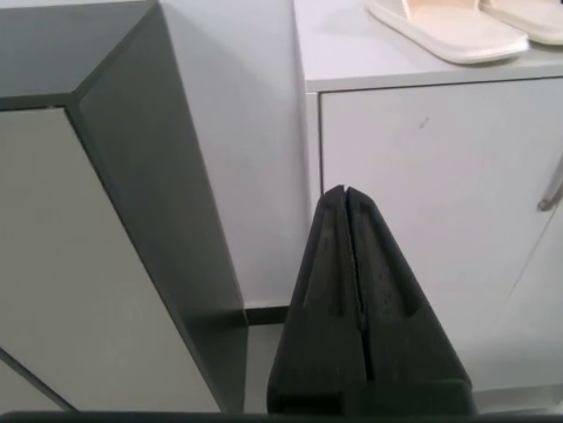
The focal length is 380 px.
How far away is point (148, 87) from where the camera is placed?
1.451 ft

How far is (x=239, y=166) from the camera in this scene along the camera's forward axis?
64.9cm

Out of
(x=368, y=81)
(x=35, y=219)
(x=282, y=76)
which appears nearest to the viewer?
(x=368, y=81)

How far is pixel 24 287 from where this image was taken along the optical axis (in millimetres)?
440

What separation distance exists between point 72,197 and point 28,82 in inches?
3.88

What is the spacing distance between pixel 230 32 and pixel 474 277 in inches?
17.11

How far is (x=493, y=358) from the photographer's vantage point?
57.3 cm

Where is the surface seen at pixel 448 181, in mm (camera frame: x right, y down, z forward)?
(153, -28, 340)

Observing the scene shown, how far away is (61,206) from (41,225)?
0.04 m

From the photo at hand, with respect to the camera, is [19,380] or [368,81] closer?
[368,81]

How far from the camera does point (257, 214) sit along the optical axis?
0.72 m

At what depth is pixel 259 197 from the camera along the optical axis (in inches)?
27.26

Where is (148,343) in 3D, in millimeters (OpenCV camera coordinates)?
(-175, 175, 522)

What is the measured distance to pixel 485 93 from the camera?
0.28 metres

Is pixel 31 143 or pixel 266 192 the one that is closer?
pixel 31 143

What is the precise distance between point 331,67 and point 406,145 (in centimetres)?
8.9

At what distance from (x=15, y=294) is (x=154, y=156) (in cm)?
21.6

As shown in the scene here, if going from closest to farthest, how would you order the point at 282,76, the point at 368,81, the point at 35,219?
the point at 368,81
the point at 35,219
the point at 282,76

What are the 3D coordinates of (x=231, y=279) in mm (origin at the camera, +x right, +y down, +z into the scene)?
(-101, 139, 802)

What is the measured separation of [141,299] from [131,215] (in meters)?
0.12

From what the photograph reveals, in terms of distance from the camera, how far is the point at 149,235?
0.42 m

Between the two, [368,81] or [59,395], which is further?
[59,395]

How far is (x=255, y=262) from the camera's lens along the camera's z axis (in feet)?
2.65
